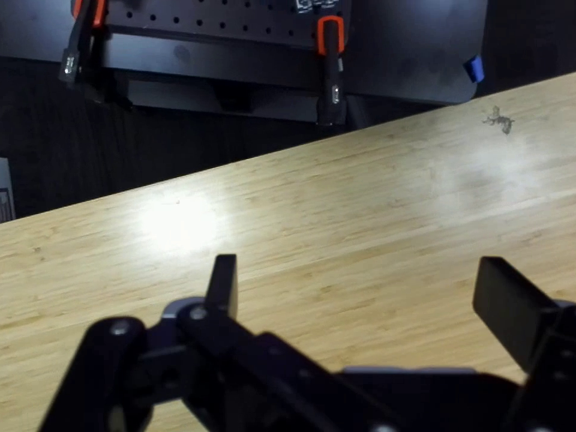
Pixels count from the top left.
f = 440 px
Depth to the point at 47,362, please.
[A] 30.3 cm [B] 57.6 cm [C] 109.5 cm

B

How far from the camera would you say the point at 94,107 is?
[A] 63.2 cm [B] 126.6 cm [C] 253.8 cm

B

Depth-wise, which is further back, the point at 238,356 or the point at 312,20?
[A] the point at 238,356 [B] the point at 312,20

B

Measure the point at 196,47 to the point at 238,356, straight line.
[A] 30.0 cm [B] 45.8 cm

B

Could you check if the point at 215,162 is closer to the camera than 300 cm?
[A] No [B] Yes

B

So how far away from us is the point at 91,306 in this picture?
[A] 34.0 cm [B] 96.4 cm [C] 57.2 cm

C

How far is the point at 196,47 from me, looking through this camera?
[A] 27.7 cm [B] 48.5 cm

B

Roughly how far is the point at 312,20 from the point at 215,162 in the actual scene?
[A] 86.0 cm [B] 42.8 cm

A

